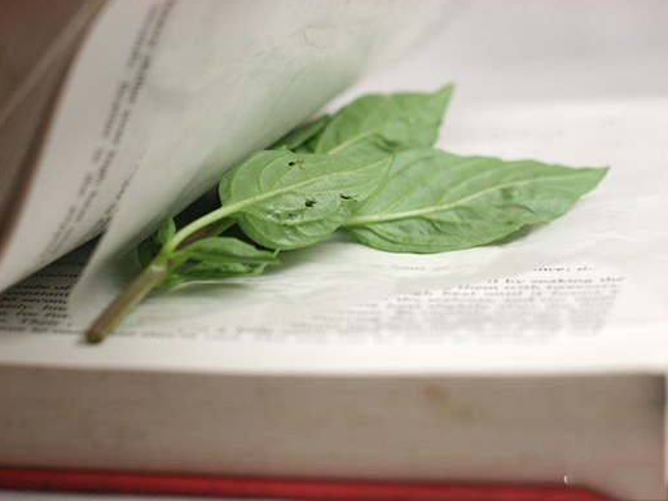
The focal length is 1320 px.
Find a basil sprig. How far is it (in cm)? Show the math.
Pixel: (355, 198)
Opposite edges: (141, 245), (603, 171)
Size in the image = sqrt((603 - 141)^2 + (245 - 171)^2) = 468 px
Physical size ≈ 7.7 cm
Distance from the camera = focal length * physical size / size in the image = 1320 * 7.7 / 468 = 21.7 cm
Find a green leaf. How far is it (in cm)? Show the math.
Pixel: (462, 201)
Opposite edges: (346, 222), (602, 178)
Size in the image = sqrt((602 - 346)^2 + (222 - 178)^2) = 260 px
Physical size ≈ 4.3 cm
Distance from the camera = focal length * physical size / size in the image = 1320 * 4.3 / 260 = 21.8 cm
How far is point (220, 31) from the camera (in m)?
0.194
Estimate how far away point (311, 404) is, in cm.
18.1
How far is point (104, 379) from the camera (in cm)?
18.4
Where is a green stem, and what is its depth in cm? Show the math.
Pixel: (154, 275)
Opposite edges: (87, 339), (219, 209)
Size in the image = sqrt((219 - 87)^2 + (339 - 209)^2) = 185 px
Physical size ≈ 2.7 cm
Distance from the camera = focal length * physical size / size in the image = 1320 * 2.7 / 185 = 19.3 cm
